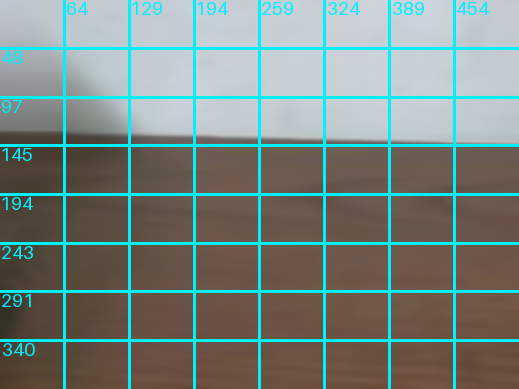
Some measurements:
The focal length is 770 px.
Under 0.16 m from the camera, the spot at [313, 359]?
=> no
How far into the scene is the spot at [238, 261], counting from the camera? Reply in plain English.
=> The camera sees the spot at [238, 261] at a depth of 0.464 m.
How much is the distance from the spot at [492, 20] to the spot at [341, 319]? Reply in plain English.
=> The distance separating the spot at [492, 20] and the spot at [341, 319] is roughly 0.277 m.
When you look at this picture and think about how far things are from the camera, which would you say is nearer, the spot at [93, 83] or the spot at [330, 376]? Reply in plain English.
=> Comparing the spot at [93, 83] with the spot at [330, 376], the nearer to the camera is the spot at [330, 376].
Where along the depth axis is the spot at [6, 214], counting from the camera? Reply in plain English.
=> The distance between the lens and the spot at [6, 214] is 0.527 m.
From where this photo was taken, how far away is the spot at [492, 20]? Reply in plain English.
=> The spot at [492, 20] lies at roughly 0.555 m from the camera.
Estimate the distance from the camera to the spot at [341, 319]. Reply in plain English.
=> From the lens, the spot at [341, 319] is about 0.407 m away.
